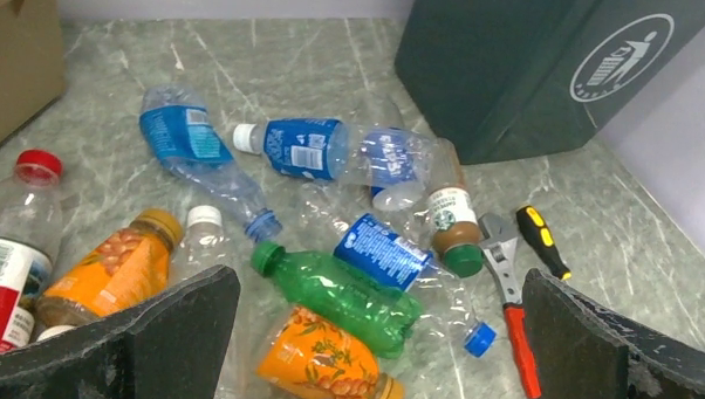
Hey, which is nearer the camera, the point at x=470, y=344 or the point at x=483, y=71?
Of the point at x=470, y=344 and the point at x=483, y=71, the one in front from the camera's view is the point at x=470, y=344.
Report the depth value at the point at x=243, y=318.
The camera is separated from the point at x=243, y=318 by 16.9 inches.
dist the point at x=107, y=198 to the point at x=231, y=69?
Measured in 3D, the distance from the point at x=107, y=198 to the point at x=231, y=69 is 9.5 inches.
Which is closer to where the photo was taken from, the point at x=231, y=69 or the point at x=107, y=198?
In this photo, of the point at x=231, y=69 and the point at x=107, y=198, the one closer to the camera is the point at x=107, y=198.
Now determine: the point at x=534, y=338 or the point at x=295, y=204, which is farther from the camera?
Out of the point at x=534, y=338 and the point at x=295, y=204, the one further from the camera is the point at x=295, y=204.
